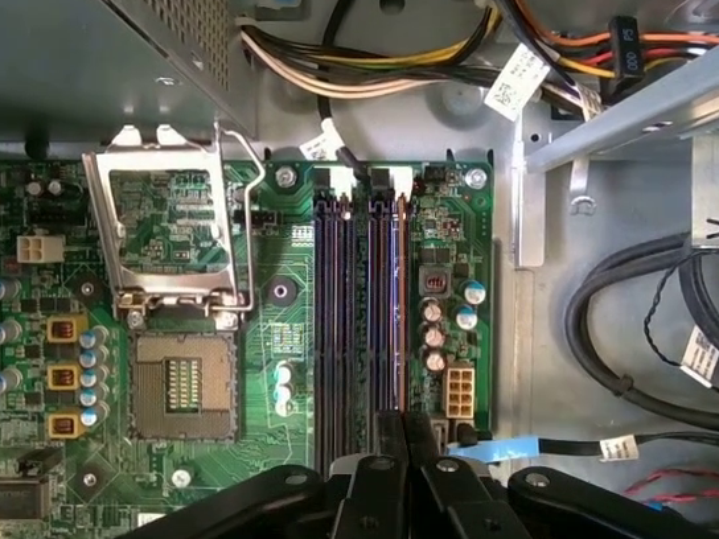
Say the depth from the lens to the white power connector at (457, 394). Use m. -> 0.191m, roughly.
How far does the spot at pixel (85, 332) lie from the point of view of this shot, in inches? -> The spot at pixel (85, 332) sits about 7.7in away.
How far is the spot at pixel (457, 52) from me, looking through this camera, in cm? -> It's 19.2cm away.
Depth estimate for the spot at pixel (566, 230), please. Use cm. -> Maybe 21.2cm.
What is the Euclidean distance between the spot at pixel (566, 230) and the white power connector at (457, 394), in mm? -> Looks like 81mm.
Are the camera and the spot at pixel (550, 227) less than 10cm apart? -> No.
